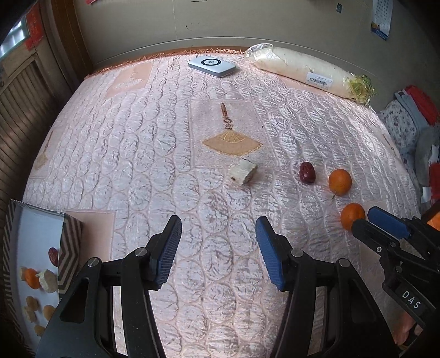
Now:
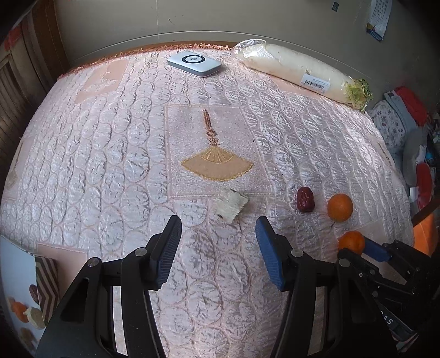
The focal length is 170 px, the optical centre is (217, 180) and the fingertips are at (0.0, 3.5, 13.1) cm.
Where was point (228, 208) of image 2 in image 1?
[239, 171]
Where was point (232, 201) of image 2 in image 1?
[242, 165]
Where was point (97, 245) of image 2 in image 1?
[125, 206]
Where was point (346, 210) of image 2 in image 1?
[345, 182]
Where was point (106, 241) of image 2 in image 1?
[134, 202]
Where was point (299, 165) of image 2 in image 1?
[302, 146]
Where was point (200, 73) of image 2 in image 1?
[217, 73]
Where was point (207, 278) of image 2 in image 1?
[220, 233]
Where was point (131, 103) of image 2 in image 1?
[159, 97]
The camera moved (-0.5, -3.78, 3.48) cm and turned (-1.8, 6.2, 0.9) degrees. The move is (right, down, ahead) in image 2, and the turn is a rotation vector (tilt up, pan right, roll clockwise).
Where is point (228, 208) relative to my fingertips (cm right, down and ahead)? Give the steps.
Same point in image 1: (239, 171)
Lens distortion: small
Corrected for the turn = (239, 171) rotated by (1.8, -6.2, -0.9) degrees = (220, 166)
Shift in y = 166 - 208 = -42 px
Pixels from centre = 166 - 180 = -14 px
Depth = (focal length * move down - pixels from centre * move ahead) / shift = (170 * (-3.78) - (-14) * 3.48) / (-42) = (-642.6 - (-48.72)) / (-42) = -593.88 / (-42) = 14.1 cm
Right of the camera = (x - centre x) * depth / focal length = (228 - 217) * 14.1 / 170 = 0.9 cm
Down from the camera = (y - centre y) * depth / focal length = (208 - 180) * 14.1 / 170 = 2.3 cm
From the fingertips = (right, down, depth) - fingertips = (0.9, 2.3, 14.1) - (0.0, 3.5, 13.1) = (0.9, -1.2, 1.0) cm
Is that point where the fingertips would close? maybe
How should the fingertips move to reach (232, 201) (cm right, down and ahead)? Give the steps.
Same point in image 1: (242, 165)
Lens distortion: small
Corrected for the turn = (242, 165) rotated by (1.8, -6.2, -0.9) degrees = (223, 160)
Shift in y = 160 - 201 = -41 px
Pixels from centre = 160 - 180 = -20 px
Depth = (focal length * move down - pixels from centre * move ahead) / shift = (170 * (-3.78) - (-20) * 3.48) / (-41) = (-642.6 - (-69.6)) / (-41) = -573 / (-41) = 14.0 cm
Right of the camera = (x - centre x) * depth / focal length = (232 - 217) * 14.0 / 170 = 1.2 cm
Down from the camera = (y - centre y) * depth / focal length = (201 - 180) * 14.0 / 170 = 1.7 cm
From the fingertips = (right, down, depth) - fingertips = (1.2, 1.7, 14.0) - (0.0, 3.5, 13.1) = (1.2, -1.8, 0.9) cm
Is that point where the fingertips would close? maybe
